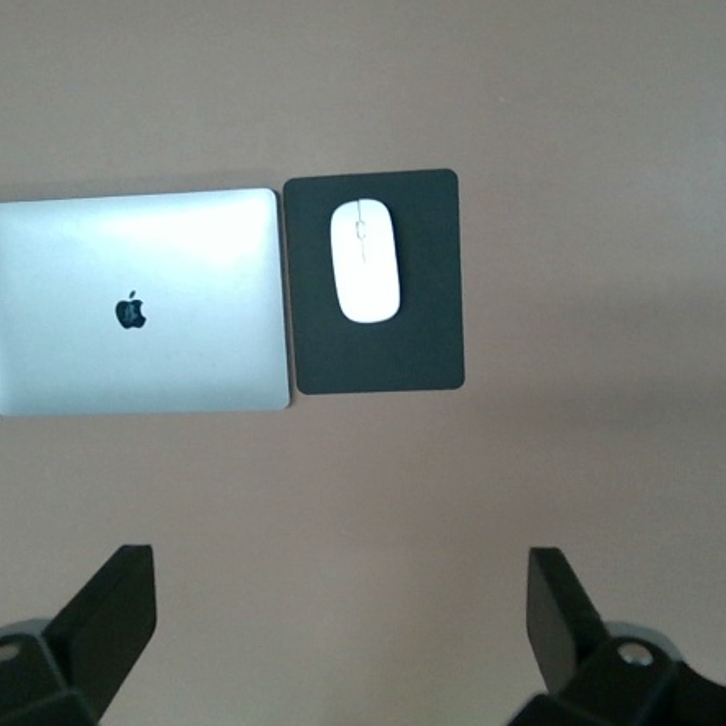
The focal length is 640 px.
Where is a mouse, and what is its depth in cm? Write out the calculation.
Position in the image: (363, 225)
Endpoints: (358, 200), (370, 321)
Span in pixels = √((370 - 358)² + (321 - 200)²) = 122 px
True span ≈ 11.3 cm
Distance from the camera = focal length · true span / span in pixels = 640 · 11.3 / 122 = 59.3 cm
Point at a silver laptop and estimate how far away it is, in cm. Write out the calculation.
Position in the image: (130, 304)
Endpoints: (123, 197), (135, 412)
Span in pixels = √((135 - 123)² + (412 - 197)²) = 215 px
True span ≈ 20.9 cm
Distance from the camera = focal length · true span / span in pixels = 640 · 20.9 / 215 = 62.2 cm
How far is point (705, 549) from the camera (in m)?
0.627
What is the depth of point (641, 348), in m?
0.601
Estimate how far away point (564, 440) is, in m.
0.618
